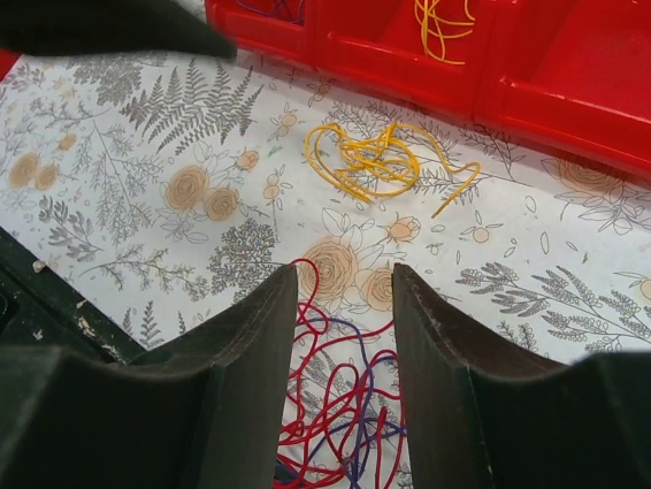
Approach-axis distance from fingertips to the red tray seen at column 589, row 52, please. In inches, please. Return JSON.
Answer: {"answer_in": 7.1}
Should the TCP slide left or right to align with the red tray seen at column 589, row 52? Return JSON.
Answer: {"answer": "right"}
